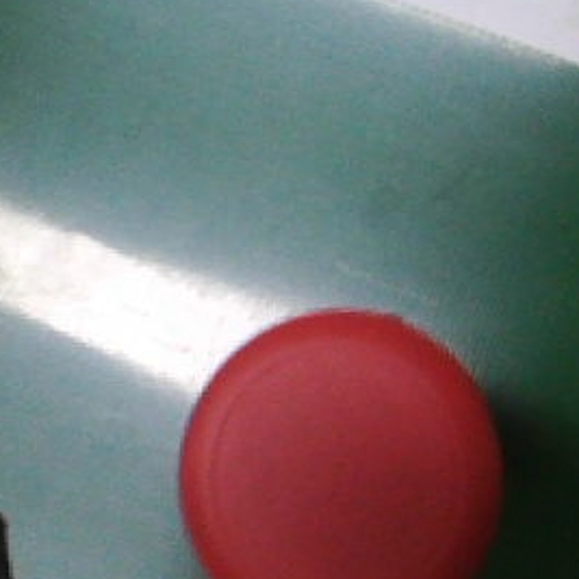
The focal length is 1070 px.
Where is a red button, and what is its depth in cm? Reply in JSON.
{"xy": [343, 478], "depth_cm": 14.1}
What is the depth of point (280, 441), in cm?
14.3
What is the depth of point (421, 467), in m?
0.140
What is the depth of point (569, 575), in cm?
19.0
